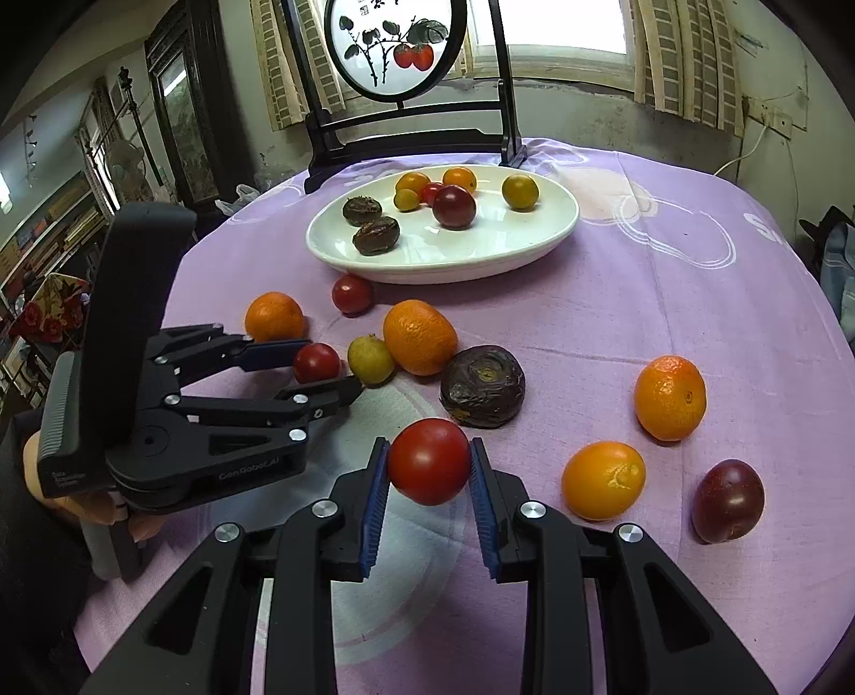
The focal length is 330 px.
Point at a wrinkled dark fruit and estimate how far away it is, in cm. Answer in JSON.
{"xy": [483, 386], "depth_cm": 15.8}
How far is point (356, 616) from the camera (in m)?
0.112
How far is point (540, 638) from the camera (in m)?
0.040
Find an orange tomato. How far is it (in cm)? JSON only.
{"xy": [603, 480], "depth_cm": 10.8}
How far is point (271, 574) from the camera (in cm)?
6.2
